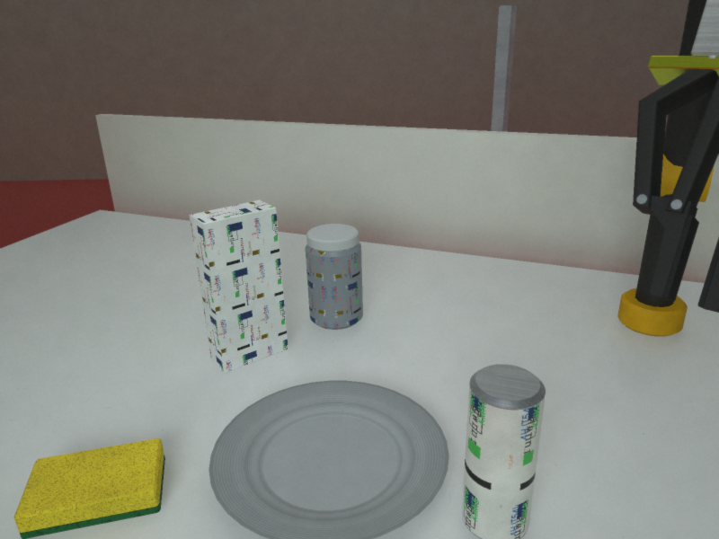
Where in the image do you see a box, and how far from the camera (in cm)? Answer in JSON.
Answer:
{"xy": [240, 282], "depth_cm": 64.8}

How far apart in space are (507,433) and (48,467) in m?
0.390

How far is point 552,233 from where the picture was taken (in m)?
0.971

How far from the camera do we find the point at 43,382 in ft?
2.187

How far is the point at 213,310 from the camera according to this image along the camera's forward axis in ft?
2.119

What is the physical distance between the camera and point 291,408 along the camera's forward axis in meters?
0.593

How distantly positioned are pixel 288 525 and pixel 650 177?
360 mm

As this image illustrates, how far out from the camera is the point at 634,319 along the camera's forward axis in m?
0.730

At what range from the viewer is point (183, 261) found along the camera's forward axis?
3.246 feet

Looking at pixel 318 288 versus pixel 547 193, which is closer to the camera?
pixel 318 288

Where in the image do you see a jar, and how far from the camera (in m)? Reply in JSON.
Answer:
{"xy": [334, 276], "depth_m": 0.724}

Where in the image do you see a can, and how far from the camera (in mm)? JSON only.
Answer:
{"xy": [501, 450], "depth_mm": 408}

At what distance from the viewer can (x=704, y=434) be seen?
55.7 centimetres

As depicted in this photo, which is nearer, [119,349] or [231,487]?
[231,487]

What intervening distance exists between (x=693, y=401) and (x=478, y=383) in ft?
1.080

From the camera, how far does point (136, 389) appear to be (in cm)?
64.9

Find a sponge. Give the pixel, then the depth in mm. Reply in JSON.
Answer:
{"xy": [92, 488], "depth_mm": 479}

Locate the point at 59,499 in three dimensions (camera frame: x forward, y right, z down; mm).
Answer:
(469, -243, 186)

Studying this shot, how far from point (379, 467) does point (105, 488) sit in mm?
232

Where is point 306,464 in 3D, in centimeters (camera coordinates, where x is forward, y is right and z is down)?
(52.7, -4.8, 17.8)

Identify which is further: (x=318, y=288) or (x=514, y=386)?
(x=318, y=288)
